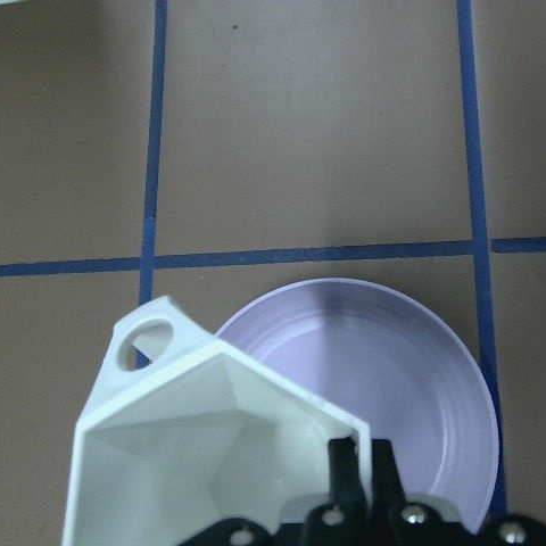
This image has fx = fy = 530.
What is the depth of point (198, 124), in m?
0.398
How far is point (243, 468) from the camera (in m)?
0.201
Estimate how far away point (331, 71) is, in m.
0.389
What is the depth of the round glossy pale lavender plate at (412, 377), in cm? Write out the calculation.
True span ≈ 16.9 cm
Opposite edges: (281, 288), (498, 466)
Span in the image = √((498 - 281)² + (466 - 288)²) = 281 px
Depth = focal length · true span / span in the image = 530 · 16.9 / 281 = 31.9 cm
